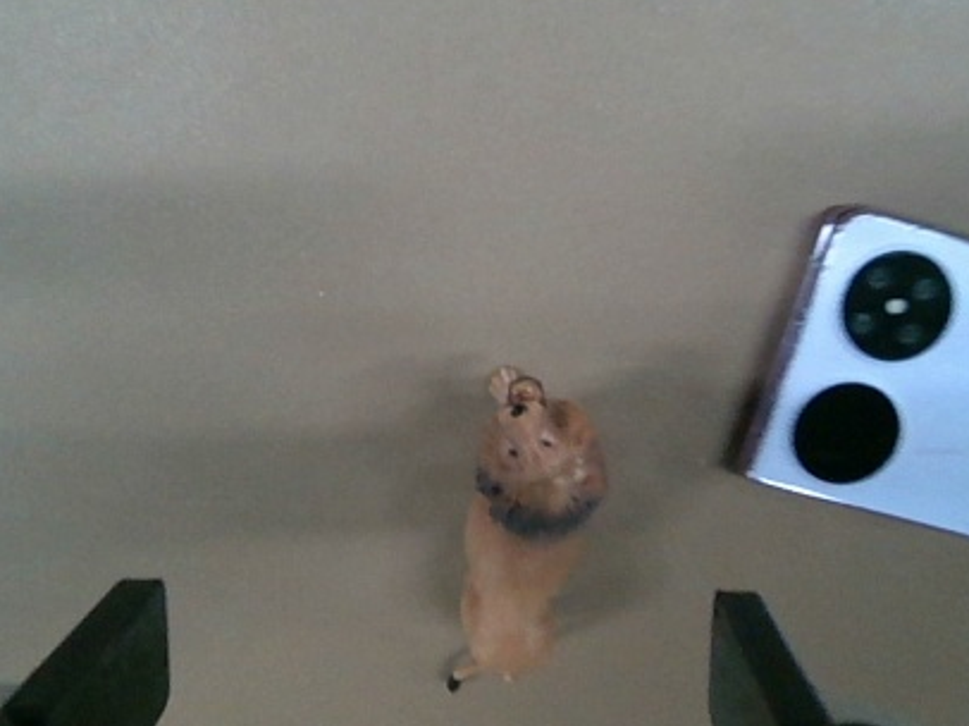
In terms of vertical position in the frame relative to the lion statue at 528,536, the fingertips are further down.
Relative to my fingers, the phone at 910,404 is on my right.
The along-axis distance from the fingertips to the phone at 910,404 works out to 10.2 cm.
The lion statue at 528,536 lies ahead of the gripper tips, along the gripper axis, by 6.0 cm.
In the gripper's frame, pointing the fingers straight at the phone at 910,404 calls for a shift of 12.8 cm to the right and 2.2 cm up.
